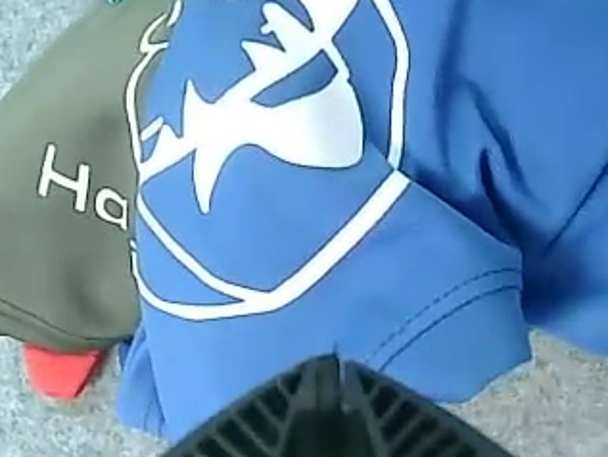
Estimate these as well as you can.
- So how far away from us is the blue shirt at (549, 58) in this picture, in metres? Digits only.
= 0.232
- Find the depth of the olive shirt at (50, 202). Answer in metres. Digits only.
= 0.300
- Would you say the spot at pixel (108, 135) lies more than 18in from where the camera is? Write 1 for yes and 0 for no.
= 0
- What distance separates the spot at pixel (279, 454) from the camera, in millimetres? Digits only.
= 105
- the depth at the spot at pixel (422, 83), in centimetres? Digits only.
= 23.8
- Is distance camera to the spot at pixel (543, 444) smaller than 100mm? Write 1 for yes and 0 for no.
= 0
